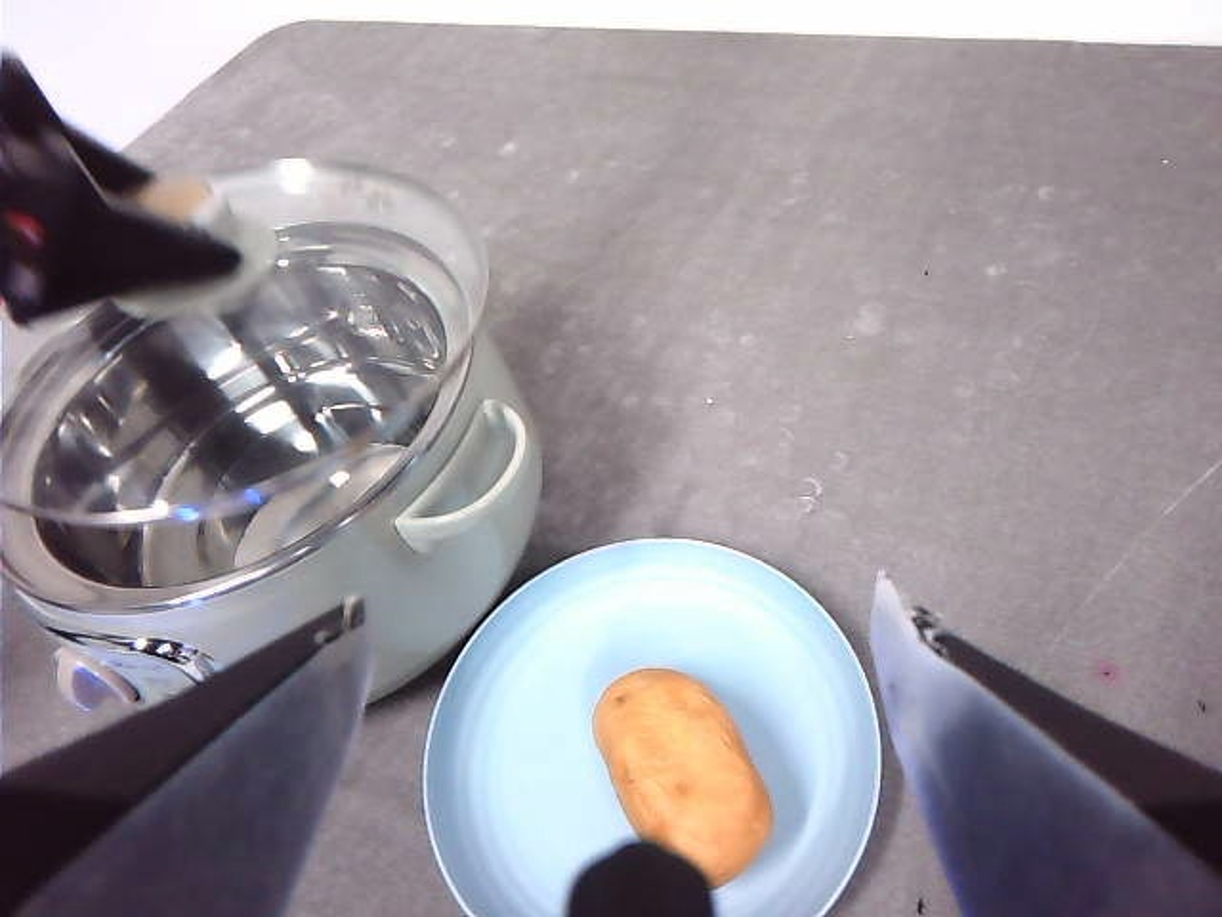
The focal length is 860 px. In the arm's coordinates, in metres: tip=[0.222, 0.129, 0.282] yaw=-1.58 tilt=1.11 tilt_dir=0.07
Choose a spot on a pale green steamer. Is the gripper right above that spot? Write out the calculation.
Pale green steamer: at (447, 553)
Where the gripper would land: below the image
Gap right in the image: about -0.105 m
Gap up in the image: about 0.148 m
Image right, in the arm's axes = (cos(yaw), sin(yaw)) = (cos(-1.58), sin(-1.58)) = (-0.009, -1.000)
Image up, in the arm's axes = (-sin(yaw), cos(yaw)) = (1.000, -0.009)
Move = gap right * image right + gap up * image up = -0.105 * (-0.009, -1.000) + 0.148 * (1.000, -0.009) = (0.149, 0.104) m
Goal = tip + move = (0.222, 0.129) + (0.149, 0.104) = (0.371, 0.233) m
Length of the move = sqrt(0.149^2 + 0.104^2) = 0.182 m
Lined up (within 0.02 m)? 0.182 >= 0.02, so no
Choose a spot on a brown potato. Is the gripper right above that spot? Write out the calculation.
Brown potato: at (680, 770)
Where the gripper would land: below the image
Gap right in the image: about -0.010 m
Gap up in the image: about 0.060 m
Image right, in the arm's axes = (cos(yaw), sin(yaw)) = (cos(-1.58), sin(-1.58)) = (-0.009, -1.000)
Image up, in the arm's axes = (-sin(yaw), cos(yaw)) = (1.000, -0.009)
Move = gap right * image right + gap up * image up = -0.010 * (-0.009, -1.000) + 0.060 * (1.000, -0.009) = (0.060, 0.009) m
Goal = tip + move = (0.222, 0.129) + (0.060, 0.009) = (0.282, 0.138) m
Length of the move = sqrt(0.060^2 + 0.009^2) = 0.061 m
Lined up (within 0.02 m)? 0.061 >= 0.02, so no
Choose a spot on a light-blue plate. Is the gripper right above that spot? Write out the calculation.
Light-blue plate: at (516, 746)
Where the gripper would land: below the image
Gap right in the image: about -0.090 m
Gap up in the image: about 0.097 m
Image right, in the arm's axes = (cos(yaw), sin(yaw)) = (cos(-1.58), sin(-1.58)) = (-0.009, -1.000)
Image up, in the arm's axes = (-sin(yaw), cos(yaw)) = (1.000, -0.009)
Move = gap right * image right + gap up * image up = -0.090 * (-0.009, -1.000) + 0.097 * (1.000, -0.009) = (0.098, 0.089) m
Goal = tip + move = (0.222, 0.129) + (0.098, 0.089) = (0.320, 0.218) m
Length of the move = sqrt(0.098^2 + 0.089^2) = 0.132 m
Lined up (within 0.02 m)? 0.132 >= 0.02, so no
